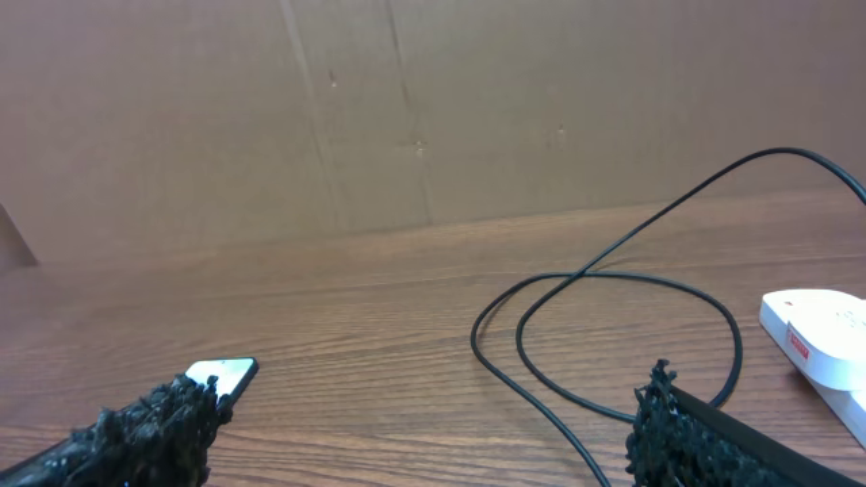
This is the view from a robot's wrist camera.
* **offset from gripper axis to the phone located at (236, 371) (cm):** 18.7 to the left, then 21.7 down
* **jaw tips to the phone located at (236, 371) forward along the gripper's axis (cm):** 25.8
